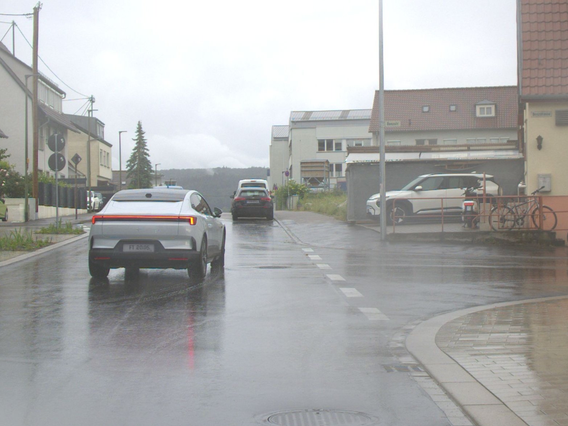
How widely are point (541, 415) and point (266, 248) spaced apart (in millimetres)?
45613

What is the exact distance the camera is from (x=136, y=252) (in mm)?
20173

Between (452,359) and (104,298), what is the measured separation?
410 inches

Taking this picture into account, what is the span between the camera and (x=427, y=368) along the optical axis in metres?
10.8

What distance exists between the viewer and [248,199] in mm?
53922

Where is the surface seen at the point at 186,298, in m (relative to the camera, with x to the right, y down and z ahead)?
(-1.60, 1.40, 20.39)

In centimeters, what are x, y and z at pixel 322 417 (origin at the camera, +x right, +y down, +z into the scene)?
(26, 138, 847)

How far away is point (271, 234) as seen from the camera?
53.8 meters

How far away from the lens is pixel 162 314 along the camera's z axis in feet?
66.7

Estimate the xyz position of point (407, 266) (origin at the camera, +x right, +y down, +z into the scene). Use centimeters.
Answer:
(320, 138, 3217)

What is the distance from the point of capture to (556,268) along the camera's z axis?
106ft

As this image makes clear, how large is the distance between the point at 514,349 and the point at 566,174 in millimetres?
21674

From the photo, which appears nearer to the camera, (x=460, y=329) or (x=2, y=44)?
(x=460, y=329)

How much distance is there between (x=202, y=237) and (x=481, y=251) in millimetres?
15406

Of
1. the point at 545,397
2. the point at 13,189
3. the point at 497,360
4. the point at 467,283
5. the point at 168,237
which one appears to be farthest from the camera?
the point at 13,189

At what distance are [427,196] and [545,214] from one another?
301 inches

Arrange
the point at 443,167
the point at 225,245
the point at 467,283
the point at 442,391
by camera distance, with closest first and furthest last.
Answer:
the point at 442,391 < the point at 225,245 < the point at 467,283 < the point at 443,167

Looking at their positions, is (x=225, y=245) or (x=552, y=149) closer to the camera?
(x=225, y=245)

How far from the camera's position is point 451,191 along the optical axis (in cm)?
3888

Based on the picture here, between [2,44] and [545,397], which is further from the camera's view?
[2,44]

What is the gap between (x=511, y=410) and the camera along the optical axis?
850 cm

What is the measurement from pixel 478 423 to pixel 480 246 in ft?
77.8

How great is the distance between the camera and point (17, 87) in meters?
76.6
